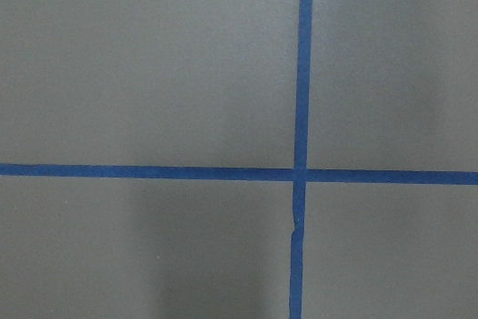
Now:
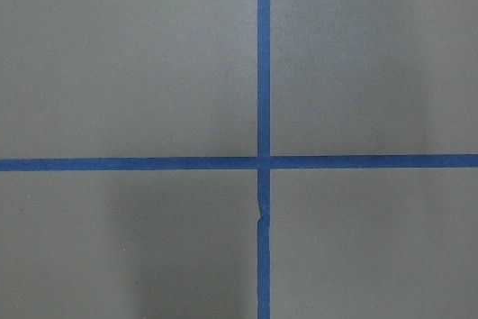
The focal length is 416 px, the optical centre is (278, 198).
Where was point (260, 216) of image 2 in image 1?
[294, 229]
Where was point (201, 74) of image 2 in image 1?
[240, 85]
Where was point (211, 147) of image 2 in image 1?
[248, 158]
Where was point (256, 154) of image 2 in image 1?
[292, 166]
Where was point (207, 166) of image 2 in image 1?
[243, 177]
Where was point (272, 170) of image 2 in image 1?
[308, 183]
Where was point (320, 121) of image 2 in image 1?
[357, 135]
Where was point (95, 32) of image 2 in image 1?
[137, 41]
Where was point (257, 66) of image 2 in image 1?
[296, 78]
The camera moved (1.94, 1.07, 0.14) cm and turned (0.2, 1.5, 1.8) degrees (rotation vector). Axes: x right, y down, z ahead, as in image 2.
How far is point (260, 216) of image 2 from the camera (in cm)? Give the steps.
Match in image 1: (294, 229)
Lens distortion: small
With the camera's turn undone = (294, 229) rotated by (-0.2, -1.5, -1.8) degrees = (284, 230)
Disparity in x = 284 − 260 = 24 px
Pixels from centre = 284 − 278 = 6 px
Depth = (focal length × move right − pixels from centre × move ahead) ÷ disparity = (416 × 1.94 − 6 × 0.14) ÷ 24 = (807.04 − 0.84) ÷ 24 = 806.2 ÷ 24 = 33.6 cm
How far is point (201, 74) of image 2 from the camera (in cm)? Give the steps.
Match in image 1: (240, 85)
Lens distortion: small
With the camera's turn undone = (240, 85) rotated by (-0.2, -1.5, -1.8) degrees = (226, 88)
Disparity in x = 226 − 201 = 25 px
Pixels from centre = 226 − 278 = -52 px
Depth = (focal length × move right − pixels from centre × move ahead) ÷ disparity = (416 × 1.94 − (-52) × 0.14) ÷ 25 = (807.04 − (-7.28)) ÷ 25 = 814.32 ÷ 25 = 32.6 cm
